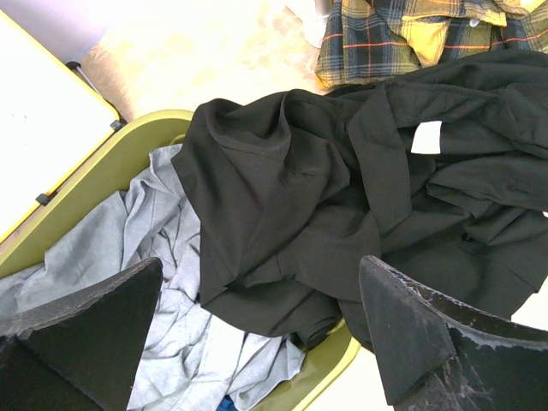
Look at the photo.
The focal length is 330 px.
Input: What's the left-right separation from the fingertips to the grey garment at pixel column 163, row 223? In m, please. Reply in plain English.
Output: It's 0.117 meters to the left.
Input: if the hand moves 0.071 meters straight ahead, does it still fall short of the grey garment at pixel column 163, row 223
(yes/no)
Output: Yes
